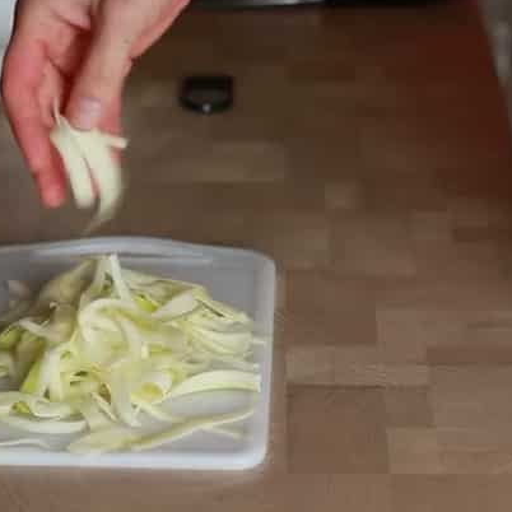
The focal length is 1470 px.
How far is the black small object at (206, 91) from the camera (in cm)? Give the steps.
Endpoints: (178, 94), (234, 94)
Physical span ≈ 6.3 cm
Apparent span = 234 - 178 = 56 px
Distance = focal length · physical span / apparent span = 1470 · 6.3 / 56 = 165.4 cm
